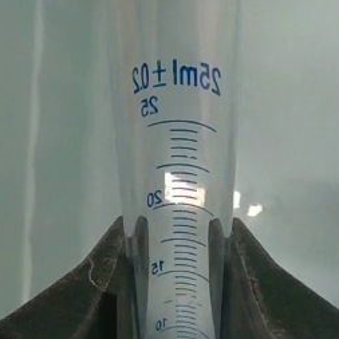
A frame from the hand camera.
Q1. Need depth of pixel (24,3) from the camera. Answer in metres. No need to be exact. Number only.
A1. 0.22

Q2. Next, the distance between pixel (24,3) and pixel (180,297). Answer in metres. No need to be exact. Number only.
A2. 0.14

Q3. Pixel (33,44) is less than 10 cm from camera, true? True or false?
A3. False.

